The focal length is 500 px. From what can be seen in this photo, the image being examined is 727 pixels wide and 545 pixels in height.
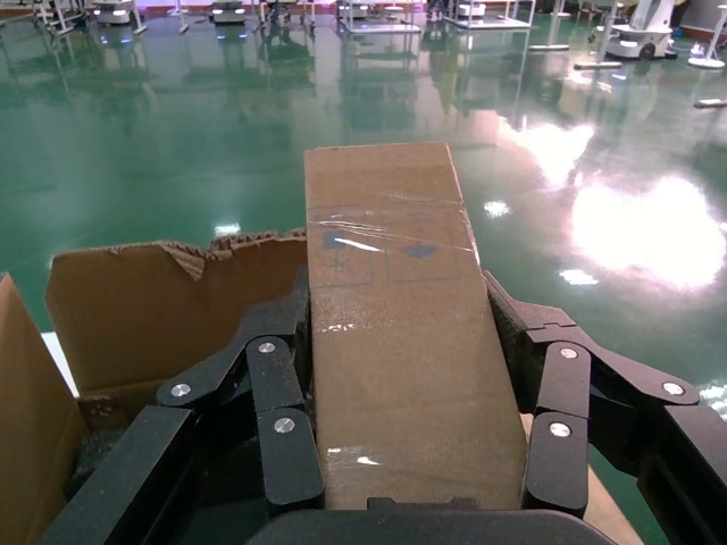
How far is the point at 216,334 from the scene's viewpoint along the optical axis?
1.456 ft

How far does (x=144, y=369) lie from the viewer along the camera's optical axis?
1.456 ft

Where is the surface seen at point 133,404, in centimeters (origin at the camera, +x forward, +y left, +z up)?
(45.7, 21.3, -12.3)

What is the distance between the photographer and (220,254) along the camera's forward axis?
406mm

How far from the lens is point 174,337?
0.44m

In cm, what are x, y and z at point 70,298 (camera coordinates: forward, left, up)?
(39.5, 23.4, -2.1)

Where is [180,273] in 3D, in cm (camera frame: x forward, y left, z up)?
(41.0, 15.2, -0.1)

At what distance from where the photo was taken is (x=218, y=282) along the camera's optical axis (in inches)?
16.54

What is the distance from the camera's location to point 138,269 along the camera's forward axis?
401 mm

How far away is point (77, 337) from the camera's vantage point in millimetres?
412

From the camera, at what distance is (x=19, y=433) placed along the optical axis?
34.4 cm

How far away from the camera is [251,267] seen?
1.378 ft
